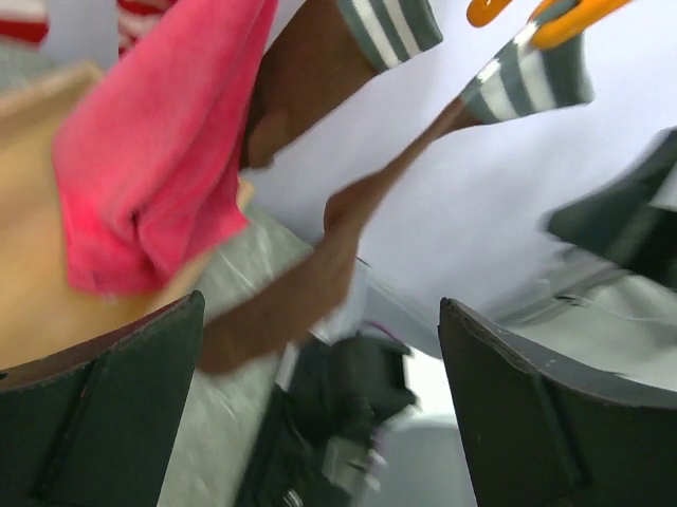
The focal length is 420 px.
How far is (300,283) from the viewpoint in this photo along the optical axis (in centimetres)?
25.9

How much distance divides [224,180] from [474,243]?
39.8 centimetres

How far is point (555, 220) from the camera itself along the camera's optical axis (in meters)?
0.27

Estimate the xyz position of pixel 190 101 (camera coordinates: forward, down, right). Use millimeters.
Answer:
(319, -120, -113)

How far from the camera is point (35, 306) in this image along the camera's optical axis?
13.59 inches

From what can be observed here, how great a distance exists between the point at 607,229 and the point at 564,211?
3.9cm

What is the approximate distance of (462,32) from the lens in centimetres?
45.4

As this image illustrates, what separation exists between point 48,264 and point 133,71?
19.0 centimetres

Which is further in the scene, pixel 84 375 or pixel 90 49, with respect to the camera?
pixel 90 49

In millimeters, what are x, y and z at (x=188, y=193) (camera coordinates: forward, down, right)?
(365, -55, -131)

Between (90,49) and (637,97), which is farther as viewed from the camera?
(90,49)

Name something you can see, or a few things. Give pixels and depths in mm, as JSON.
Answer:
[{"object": "brown sock", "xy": [307, 264], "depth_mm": 255}]

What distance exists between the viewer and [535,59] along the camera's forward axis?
179 mm

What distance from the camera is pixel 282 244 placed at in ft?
1.95

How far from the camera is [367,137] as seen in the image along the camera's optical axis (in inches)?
21.49

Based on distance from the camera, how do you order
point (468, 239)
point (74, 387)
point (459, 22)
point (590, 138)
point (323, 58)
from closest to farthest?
point (74, 387)
point (323, 58)
point (459, 22)
point (590, 138)
point (468, 239)

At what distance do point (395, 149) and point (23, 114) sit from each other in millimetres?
413

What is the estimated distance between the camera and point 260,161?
1.131 feet
